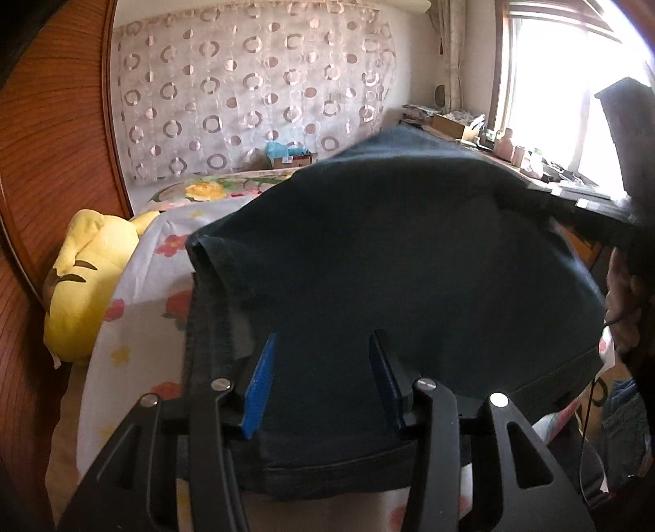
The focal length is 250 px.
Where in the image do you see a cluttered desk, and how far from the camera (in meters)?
(527, 164), 1.075 meters

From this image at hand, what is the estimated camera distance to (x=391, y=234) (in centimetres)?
17.1

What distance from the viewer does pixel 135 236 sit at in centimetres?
51.8

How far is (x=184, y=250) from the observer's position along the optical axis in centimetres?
28.8

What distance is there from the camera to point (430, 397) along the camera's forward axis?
0.07 meters

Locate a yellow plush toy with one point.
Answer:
[89,278]

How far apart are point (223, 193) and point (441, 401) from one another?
122.4 centimetres

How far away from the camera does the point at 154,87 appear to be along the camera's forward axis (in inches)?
45.11

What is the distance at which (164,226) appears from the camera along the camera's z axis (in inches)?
13.09

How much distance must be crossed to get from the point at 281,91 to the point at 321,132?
0.49 metres

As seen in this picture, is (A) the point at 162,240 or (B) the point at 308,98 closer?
(A) the point at 162,240

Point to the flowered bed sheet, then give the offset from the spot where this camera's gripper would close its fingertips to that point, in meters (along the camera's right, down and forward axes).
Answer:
[135, 311], offset (-0.198, 0.007, 0.075)

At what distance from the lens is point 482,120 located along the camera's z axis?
1.43m

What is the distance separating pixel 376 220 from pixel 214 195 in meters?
1.11

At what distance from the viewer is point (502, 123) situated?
138.2cm

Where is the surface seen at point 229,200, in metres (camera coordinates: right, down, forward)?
(-0.166, -0.122, 0.398)

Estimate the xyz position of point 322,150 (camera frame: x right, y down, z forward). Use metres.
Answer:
(-0.030, -1.023, 1.958)

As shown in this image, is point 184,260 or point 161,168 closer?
point 184,260

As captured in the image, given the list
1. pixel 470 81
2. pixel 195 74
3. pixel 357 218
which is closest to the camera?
pixel 357 218

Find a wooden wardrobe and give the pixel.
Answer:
[53,134]

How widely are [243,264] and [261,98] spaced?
193.3 cm

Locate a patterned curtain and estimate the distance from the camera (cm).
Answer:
(253, 90), 147.8 cm
